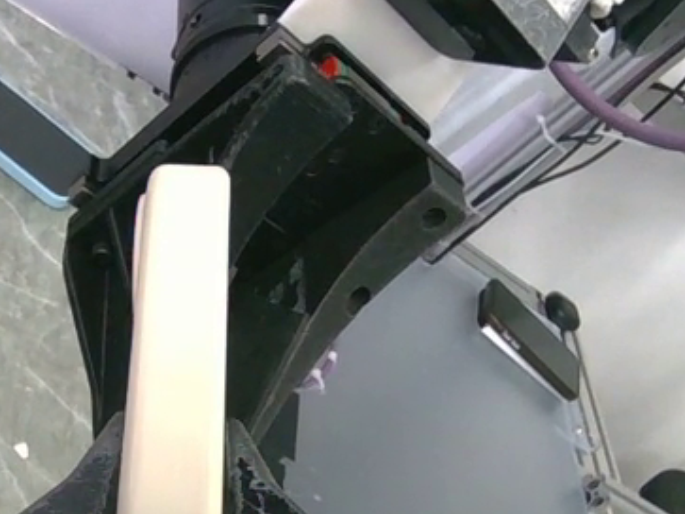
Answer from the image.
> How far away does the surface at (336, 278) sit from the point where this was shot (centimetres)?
approximately 24.0 centimetres
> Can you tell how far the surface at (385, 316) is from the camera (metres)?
approximately 0.813 metres
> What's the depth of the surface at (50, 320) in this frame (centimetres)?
approximately 52.4 centimetres
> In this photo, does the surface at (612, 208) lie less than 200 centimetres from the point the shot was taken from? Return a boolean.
true
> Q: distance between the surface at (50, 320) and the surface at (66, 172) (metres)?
approximately 0.139 metres
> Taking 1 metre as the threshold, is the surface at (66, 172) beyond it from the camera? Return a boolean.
false
